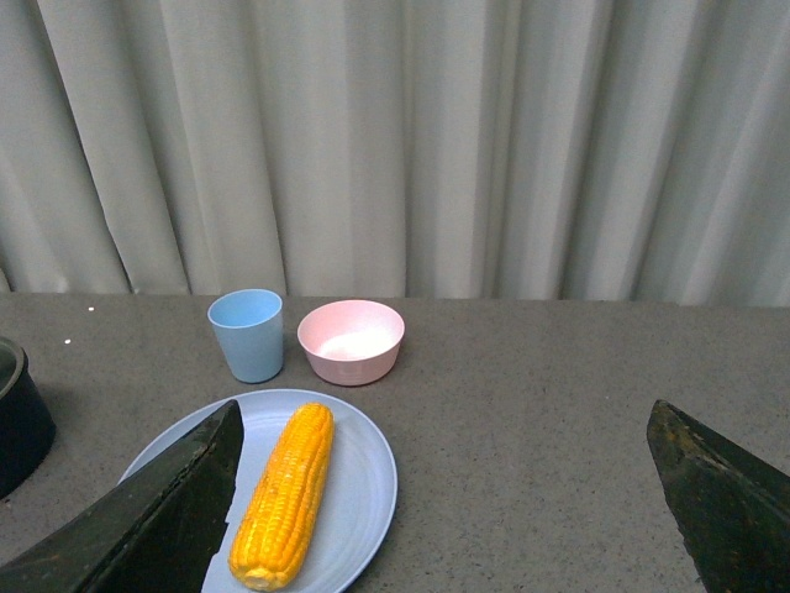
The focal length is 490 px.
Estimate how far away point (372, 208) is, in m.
0.638
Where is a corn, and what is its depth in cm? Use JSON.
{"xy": [275, 530], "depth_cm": 33.3}
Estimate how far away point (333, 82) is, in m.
0.559
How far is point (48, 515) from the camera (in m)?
0.404
